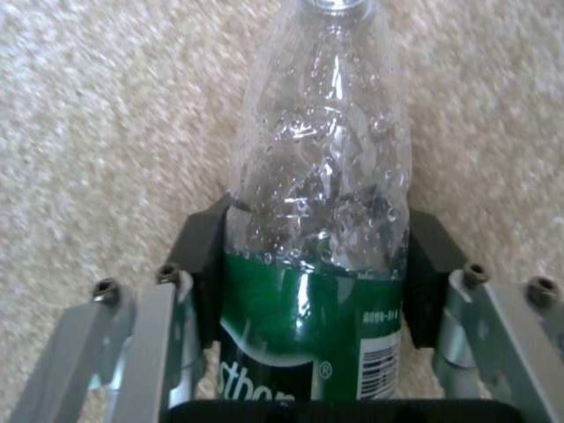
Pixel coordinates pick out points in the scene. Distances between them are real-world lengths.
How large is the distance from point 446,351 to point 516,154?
0.083 metres

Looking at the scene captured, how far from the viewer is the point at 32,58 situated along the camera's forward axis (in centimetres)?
12.6

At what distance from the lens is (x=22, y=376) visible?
0.133 metres

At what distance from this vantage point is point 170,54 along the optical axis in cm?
12.7

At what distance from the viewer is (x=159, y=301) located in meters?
0.074

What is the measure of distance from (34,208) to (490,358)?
0.585 feet

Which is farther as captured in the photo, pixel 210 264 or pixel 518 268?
pixel 518 268

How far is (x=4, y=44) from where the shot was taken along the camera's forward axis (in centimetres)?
12.5

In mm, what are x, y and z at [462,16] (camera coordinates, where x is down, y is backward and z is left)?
(-65, -124, -79)

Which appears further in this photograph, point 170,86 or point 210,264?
point 170,86

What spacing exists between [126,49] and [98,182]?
47 millimetres

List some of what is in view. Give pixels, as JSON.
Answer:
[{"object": "clear plastic bottle", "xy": [320, 176]}]

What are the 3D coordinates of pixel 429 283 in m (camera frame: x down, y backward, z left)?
(0.017, -0.090, -0.047)

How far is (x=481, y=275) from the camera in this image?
83mm

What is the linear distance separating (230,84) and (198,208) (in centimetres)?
4.5

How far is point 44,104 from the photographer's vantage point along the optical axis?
12.7 cm

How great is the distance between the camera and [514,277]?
12.7 centimetres
